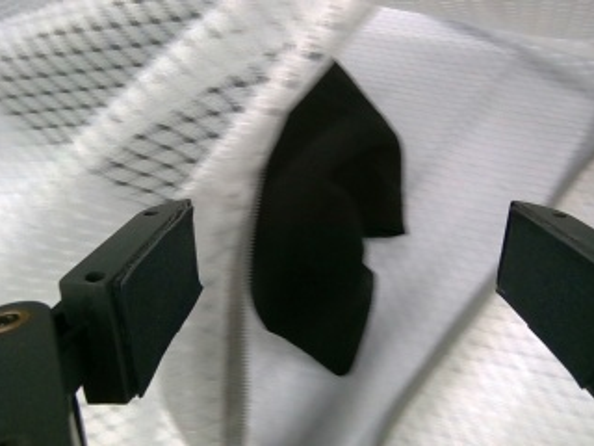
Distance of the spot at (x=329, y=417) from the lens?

Roughly 0.16 metres.

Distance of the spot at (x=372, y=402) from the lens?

Roughly 0.16 metres.

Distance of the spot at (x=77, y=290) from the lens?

Roughly 0.07 metres.

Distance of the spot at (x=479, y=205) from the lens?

Roughly 0.19 metres.

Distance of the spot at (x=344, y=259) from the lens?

Roughly 0.17 metres.

